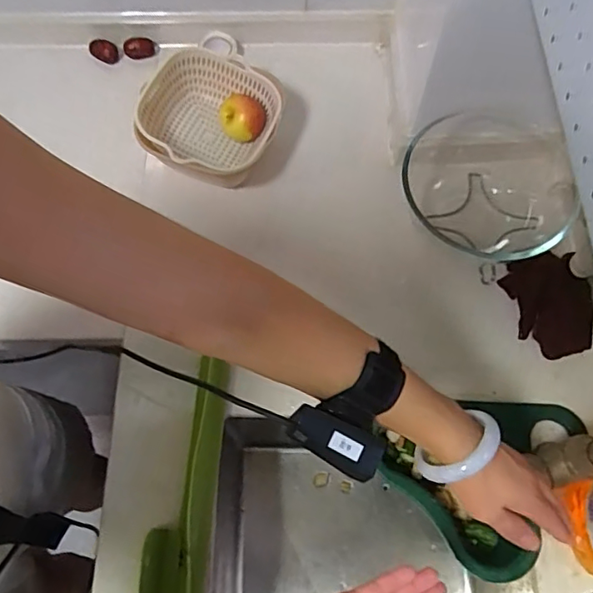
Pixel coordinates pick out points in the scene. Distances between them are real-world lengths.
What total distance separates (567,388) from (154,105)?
0.624m

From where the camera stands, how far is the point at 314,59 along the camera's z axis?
805 millimetres

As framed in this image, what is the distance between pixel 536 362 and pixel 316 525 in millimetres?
378

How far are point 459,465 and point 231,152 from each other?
51.4 cm

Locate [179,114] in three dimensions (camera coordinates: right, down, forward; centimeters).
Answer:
(-15.9, -24.7, 74.2)

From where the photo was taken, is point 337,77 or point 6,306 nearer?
point 6,306

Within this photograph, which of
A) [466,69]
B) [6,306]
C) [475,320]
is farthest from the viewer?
[466,69]

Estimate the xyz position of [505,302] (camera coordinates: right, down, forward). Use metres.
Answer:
(0.263, 0.008, 0.686)

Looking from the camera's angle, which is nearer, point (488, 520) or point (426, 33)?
point (488, 520)

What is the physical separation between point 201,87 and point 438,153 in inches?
13.31

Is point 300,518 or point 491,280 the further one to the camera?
point 300,518

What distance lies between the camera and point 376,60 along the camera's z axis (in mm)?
796

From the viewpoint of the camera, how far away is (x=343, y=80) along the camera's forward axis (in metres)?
0.792

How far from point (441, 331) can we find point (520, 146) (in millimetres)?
265

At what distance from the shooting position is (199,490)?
0.584 meters

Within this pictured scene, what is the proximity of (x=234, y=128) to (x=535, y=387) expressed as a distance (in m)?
0.501

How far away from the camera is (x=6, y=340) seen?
658 mm

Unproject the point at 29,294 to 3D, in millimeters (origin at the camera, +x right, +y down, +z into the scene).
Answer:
(-309, -2, 631)

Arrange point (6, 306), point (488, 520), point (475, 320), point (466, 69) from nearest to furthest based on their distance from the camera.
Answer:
point (488, 520), point (6, 306), point (475, 320), point (466, 69)

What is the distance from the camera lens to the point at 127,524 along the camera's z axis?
59.3 cm

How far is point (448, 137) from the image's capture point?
712mm

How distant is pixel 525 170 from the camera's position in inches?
29.40

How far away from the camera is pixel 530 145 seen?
0.713 meters
